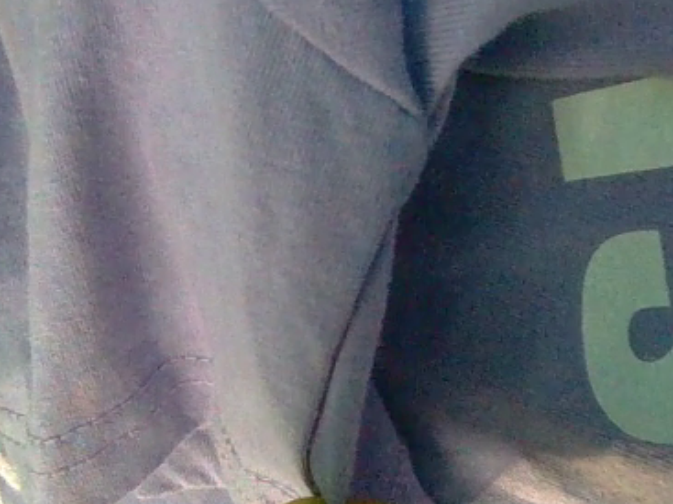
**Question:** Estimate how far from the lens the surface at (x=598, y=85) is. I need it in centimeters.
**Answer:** ~8.3 centimeters.

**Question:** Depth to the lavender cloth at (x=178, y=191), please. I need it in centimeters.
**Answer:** ~10.7 centimeters.

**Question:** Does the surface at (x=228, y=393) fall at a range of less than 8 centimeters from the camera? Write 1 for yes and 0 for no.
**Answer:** 0

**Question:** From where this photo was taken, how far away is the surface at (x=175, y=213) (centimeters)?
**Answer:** ~11.1 centimeters.

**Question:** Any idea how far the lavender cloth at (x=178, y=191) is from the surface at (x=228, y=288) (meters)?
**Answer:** ~0.017 meters.

